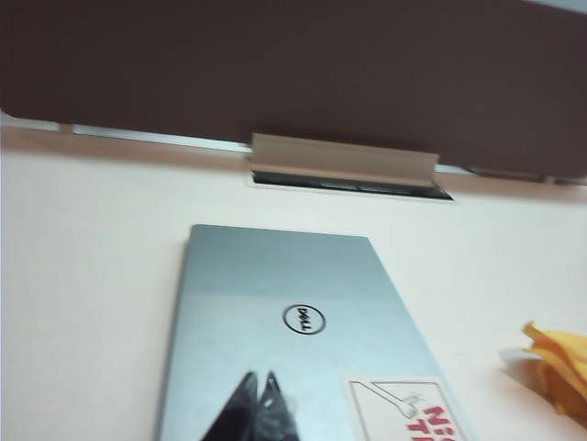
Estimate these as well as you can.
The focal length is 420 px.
[INFO] sideways offset of the yellow rag near (561, 349) from fingertips: 24.3 cm to the right
[INFO] TCP approach distance the yellow rag near (561, 349): 21.3 cm
